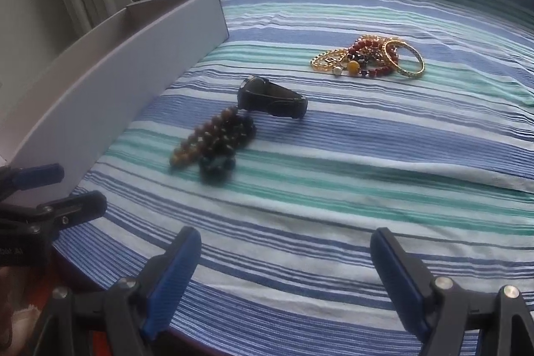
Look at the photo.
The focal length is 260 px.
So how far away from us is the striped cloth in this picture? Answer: about 20.3 centimeters
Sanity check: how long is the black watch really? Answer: about 7.1 centimeters
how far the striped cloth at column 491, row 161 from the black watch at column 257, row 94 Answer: about 25.2 centimeters
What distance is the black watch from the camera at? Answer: about 25.3 centimeters
